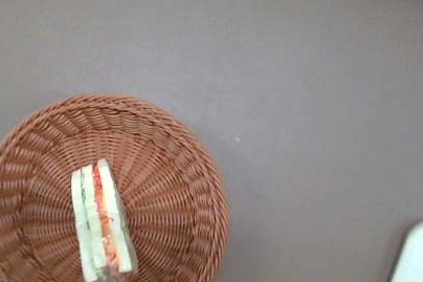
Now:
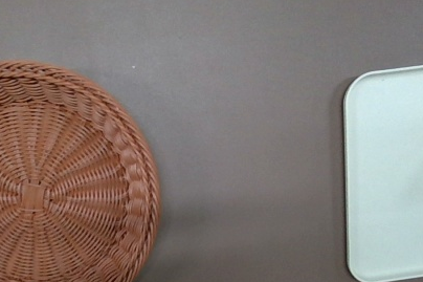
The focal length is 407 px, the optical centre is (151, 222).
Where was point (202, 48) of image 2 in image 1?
[302, 145]
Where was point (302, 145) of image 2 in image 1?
[355, 259]
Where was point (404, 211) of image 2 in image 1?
out of view
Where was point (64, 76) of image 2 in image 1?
[181, 130]
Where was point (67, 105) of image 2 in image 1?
[168, 151]
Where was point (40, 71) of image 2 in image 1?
[162, 118]
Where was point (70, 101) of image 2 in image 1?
[174, 149]
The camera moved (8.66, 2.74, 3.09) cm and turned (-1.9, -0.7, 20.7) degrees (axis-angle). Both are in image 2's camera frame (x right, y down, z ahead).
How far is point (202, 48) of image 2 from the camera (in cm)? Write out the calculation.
Same point in image 1: (302, 145)
Lens distortion: small
Corrected for the turn = (302, 145) rotated by (1.9, 0.7, -20.7) degrees = (269, 81)
Shift in x = 269 - 202 = 67 px
Pixels from centre = 269 - 151 = 118 px
Depth = (focal length × move right - pixels from centre × move ahead) / shift = (407 × 8.66 - 118 × 3.09) / 67 = (3524.62 - 364.62) / 67 = 3160 / 67 = 47.2 cm
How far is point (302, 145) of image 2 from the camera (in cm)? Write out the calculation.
Same point in image 1: (355, 259)
Lens distortion: small
Corrected for the turn = (355, 259) rotated by (1.9, 0.7, -20.7) degrees = (359, 170)
Shift in x = 359 - 302 = 57 px
Pixels from centre = 359 - 151 = 208 px
Depth = (focal length × move right - pixels from centre × move ahead) / shift = (407 × 8.66 - 208 × 3.09) / 57 = (3524.62 - 642.72) / 57 = 2881.9 / 57 = 50.6 cm
